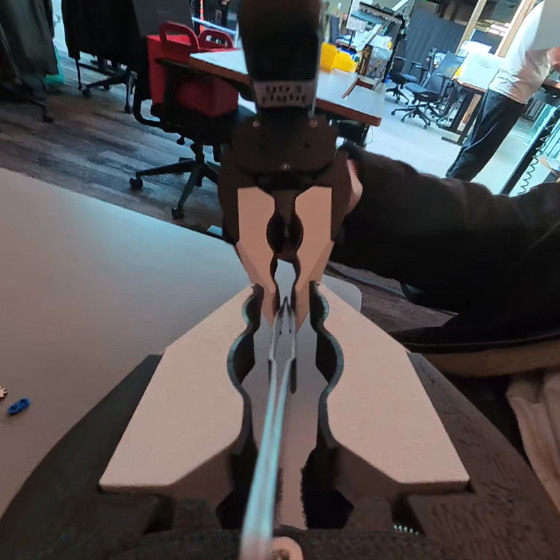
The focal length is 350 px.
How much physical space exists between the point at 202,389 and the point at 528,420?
1.219 feet

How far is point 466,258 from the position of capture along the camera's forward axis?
0.37 m

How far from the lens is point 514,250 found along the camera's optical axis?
36.5 cm

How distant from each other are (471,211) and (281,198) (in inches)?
8.75

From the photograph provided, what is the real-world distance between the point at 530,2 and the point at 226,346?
7.41 metres

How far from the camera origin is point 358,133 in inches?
63.16

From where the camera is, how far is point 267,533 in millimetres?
58

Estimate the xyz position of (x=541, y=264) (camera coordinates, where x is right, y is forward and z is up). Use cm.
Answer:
(26.5, 34.7, 1.3)

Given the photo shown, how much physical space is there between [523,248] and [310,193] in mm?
267

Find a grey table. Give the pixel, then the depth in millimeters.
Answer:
(33, 285), 402 millimeters

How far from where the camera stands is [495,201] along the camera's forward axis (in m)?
0.37

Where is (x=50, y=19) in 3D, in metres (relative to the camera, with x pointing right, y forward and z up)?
(-1.398, 2.381, 1.575)

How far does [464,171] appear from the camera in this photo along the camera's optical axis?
2.98m

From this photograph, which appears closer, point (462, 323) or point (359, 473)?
point (359, 473)

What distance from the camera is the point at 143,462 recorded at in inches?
2.52

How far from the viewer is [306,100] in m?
0.25
